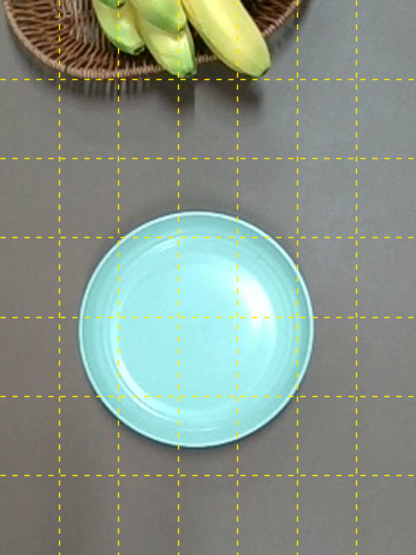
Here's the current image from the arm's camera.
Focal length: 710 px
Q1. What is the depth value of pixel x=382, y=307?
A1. About 61cm

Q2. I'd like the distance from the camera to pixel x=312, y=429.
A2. About 60cm

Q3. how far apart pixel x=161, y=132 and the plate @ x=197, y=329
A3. About 18cm

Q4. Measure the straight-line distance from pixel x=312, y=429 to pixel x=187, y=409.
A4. About 11cm

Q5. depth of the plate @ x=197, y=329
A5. About 62cm

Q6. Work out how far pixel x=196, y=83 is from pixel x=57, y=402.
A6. About 31cm

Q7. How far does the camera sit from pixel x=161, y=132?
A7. About 65cm

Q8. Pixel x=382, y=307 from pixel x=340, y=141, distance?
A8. About 15cm

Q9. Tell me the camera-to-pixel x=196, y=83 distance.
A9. About 65cm

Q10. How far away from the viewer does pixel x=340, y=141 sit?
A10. About 63cm

